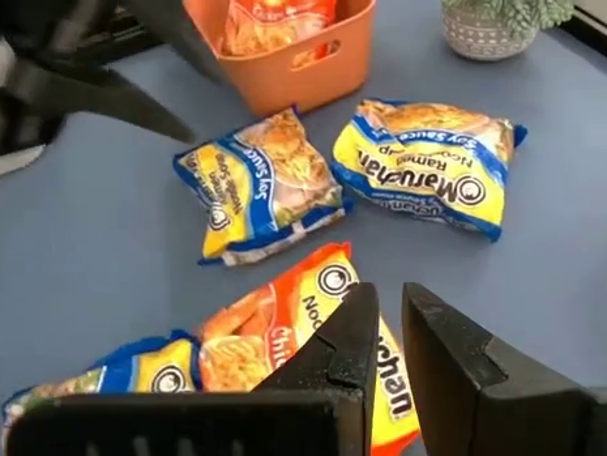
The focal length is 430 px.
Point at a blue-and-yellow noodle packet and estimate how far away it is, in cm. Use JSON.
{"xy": [420, 152], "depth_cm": 29.4}
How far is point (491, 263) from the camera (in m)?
0.287
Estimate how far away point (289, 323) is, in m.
0.241
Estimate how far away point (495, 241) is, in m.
0.285
